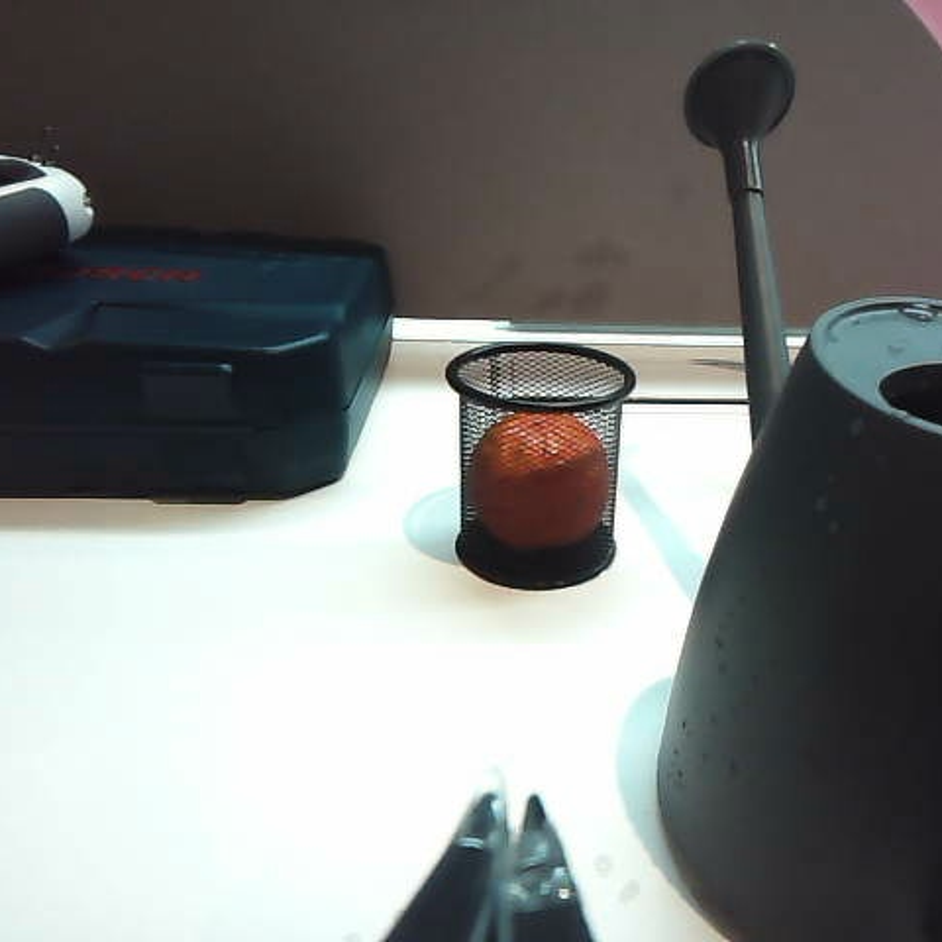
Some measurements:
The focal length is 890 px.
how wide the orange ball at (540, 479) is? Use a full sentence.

For the orange ball at (540, 479), the width is 6.7 centimetres.

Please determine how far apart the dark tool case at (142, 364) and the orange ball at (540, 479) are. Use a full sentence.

Taking depth into account, the dark tool case at (142, 364) and the orange ball at (540, 479) are 22.3 centimetres apart.

